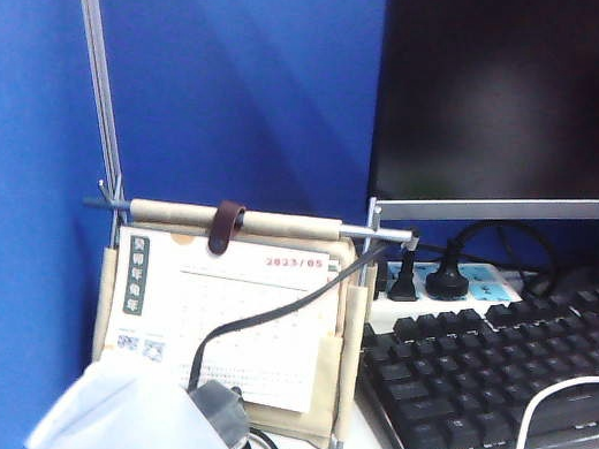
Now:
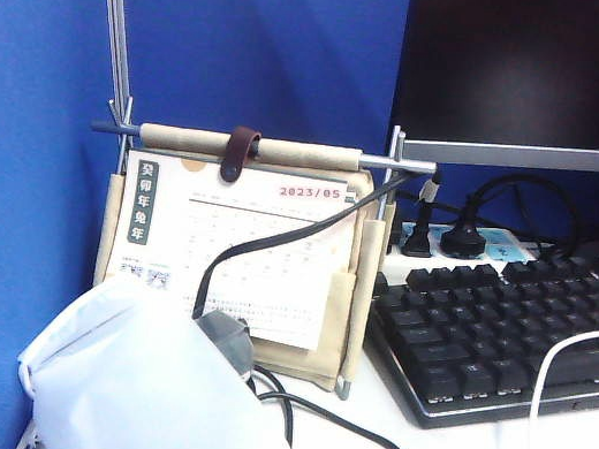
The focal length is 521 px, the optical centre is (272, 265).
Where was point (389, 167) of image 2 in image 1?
[368, 237]
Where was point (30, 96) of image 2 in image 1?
[24, 193]
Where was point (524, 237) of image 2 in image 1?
[508, 267]
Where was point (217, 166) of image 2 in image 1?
[205, 239]
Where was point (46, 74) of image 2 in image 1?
[38, 167]
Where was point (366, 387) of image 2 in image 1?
[359, 442]
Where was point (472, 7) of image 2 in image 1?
[440, 77]
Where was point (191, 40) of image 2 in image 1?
[176, 103]
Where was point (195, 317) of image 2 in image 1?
[190, 389]
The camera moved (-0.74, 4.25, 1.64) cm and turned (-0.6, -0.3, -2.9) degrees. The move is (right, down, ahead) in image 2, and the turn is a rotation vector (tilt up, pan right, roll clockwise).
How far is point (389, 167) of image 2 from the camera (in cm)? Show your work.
Same point in image 1: (368, 237)
Lens distortion: small
With the camera's turn undone = (368, 237) rotated by (0.6, 0.3, 2.9) degrees = (372, 236)
Shift in y = 236 - 167 = 69 px
Pixels from centre = 236 - 265 = -29 px
Depth = (focal length * move down - pixels from centre * move ahead) / shift = (521 * 4.25 - (-29) * 1.64) / 69 = (2214.25 - (-47.56)) / 69 = 2261.81 / 69 = 32.8 cm
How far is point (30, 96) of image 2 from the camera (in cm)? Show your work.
Same point in image 1: (24, 193)
Lens distortion: small
With the camera's turn undone = (24, 193) rotated by (0.6, 0.3, 2.9) degrees = (31, 175)
Shift in y = 175 - 96 = 79 px
Pixels from centre = 175 - 265 = -90 px
Depth = (focal length * move down - pixels from centre * move ahead) / shift = (521 * 4.25 - (-90) * 1.64) / 79 = (2214.25 - (-147.6)) / 79 = 2361.85 / 79 = 29.9 cm
